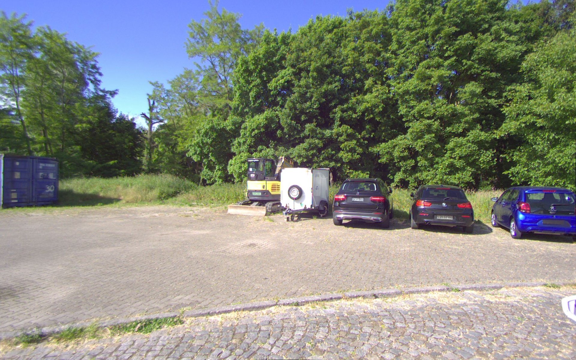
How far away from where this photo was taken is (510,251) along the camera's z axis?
6732 mm

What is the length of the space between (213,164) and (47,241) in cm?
2256

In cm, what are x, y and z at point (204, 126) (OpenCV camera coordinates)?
(-758, -477, 2616)

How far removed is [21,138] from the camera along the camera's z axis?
986 inches

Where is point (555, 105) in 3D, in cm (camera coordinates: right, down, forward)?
(1333, -372, 1482)

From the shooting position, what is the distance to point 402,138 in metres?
22.1

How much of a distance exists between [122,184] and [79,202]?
358 cm

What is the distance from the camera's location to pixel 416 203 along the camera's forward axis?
30.5 ft

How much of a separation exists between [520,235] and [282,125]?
20013mm

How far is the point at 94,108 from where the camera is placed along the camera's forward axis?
28701 millimetres

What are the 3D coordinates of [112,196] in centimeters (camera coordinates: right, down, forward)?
(-1120, 85, 1857)

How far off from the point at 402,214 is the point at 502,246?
18.5 ft

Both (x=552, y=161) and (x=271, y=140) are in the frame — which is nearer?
(x=552, y=161)

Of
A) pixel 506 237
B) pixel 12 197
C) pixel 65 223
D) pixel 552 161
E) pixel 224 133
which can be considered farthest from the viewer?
pixel 224 133

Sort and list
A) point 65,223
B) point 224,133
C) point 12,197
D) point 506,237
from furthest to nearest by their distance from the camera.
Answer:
point 224,133 > point 12,197 > point 65,223 > point 506,237

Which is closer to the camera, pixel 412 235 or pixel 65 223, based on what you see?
pixel 412 235

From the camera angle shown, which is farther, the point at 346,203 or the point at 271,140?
the point at 271,140

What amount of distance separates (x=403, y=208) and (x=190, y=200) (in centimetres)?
1213

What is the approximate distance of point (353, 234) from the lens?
28.4ft

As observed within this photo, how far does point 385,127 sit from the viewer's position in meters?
23.6

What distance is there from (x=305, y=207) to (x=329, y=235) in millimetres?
3598

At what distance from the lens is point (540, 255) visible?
6.39 meters

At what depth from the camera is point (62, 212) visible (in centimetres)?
1255
